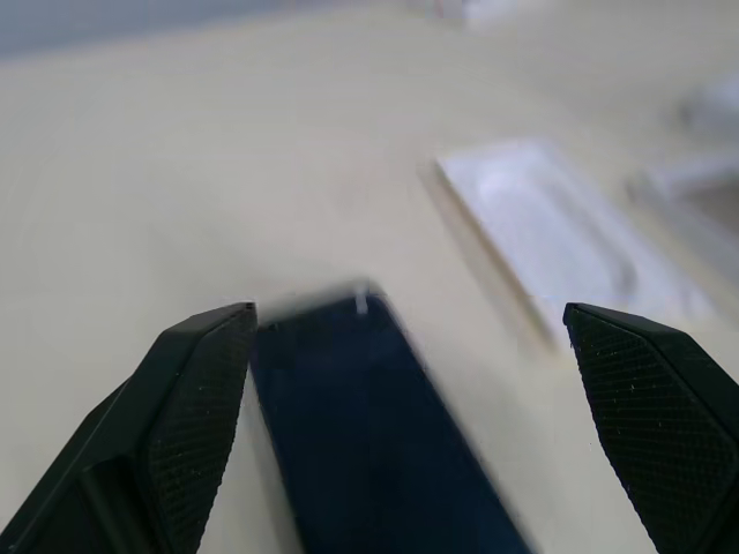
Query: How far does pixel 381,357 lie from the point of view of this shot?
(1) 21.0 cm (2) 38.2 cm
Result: 1
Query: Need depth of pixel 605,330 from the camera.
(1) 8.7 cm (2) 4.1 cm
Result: 1
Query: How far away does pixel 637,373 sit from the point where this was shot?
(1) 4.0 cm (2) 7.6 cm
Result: 2
